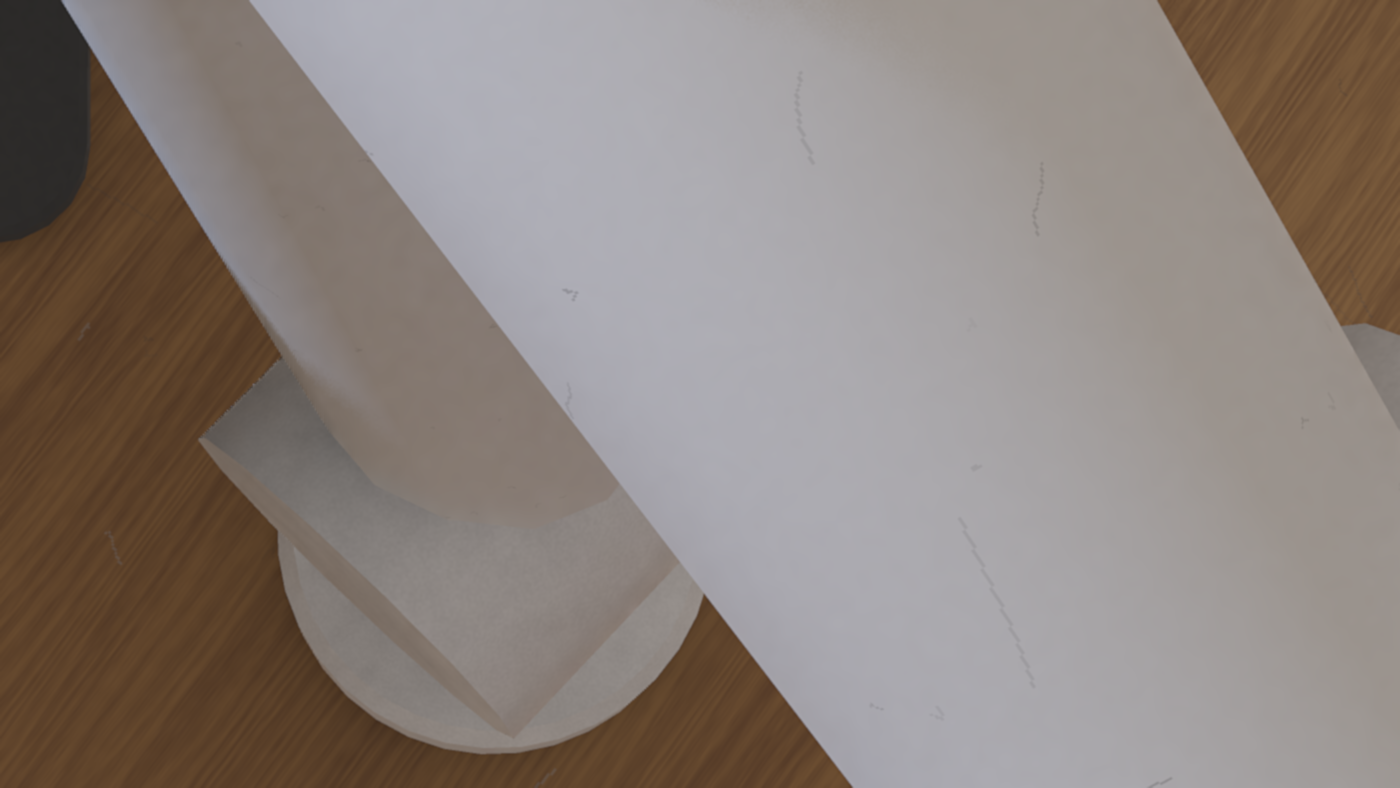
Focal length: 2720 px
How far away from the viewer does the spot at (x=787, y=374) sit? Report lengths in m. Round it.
Looks like 0.21 m.
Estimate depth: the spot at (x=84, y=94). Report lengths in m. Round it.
0.71 m or so.
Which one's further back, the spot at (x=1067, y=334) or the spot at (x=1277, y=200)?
The spot at (x=1277, y=200) is the more distant one.
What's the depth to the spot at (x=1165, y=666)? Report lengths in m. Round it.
Estimated at 0.23 m.
